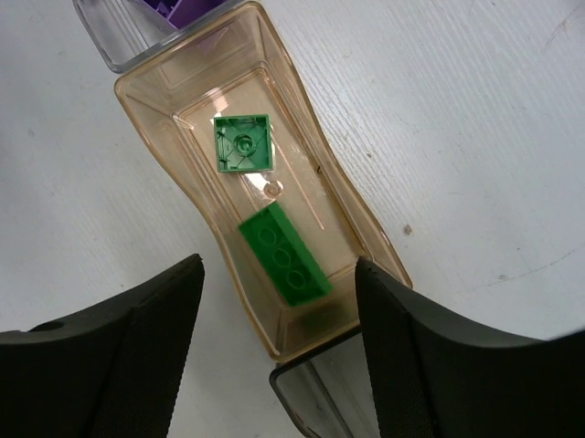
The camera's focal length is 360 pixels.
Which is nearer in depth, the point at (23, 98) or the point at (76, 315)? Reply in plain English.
Looking at the point at (23, 98) and the point at (76, 315), what sits nearer the lens is the point at (76, 315).
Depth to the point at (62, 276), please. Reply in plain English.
The camera is separated from the point at (62, 276) by 0.243 m.
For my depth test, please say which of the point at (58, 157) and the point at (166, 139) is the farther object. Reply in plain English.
Of the point at (58, 157) and the point at (166, 139), the more distant from the viewpoint is the point at (58, 157).
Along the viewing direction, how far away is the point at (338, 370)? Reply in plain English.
Seen from the camera, the point at (338, 370) lies at a depth of 0.248 m.
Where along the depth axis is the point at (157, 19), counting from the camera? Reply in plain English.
In this image, the depth of the point at (157, 19) is roughly 0.191 m.
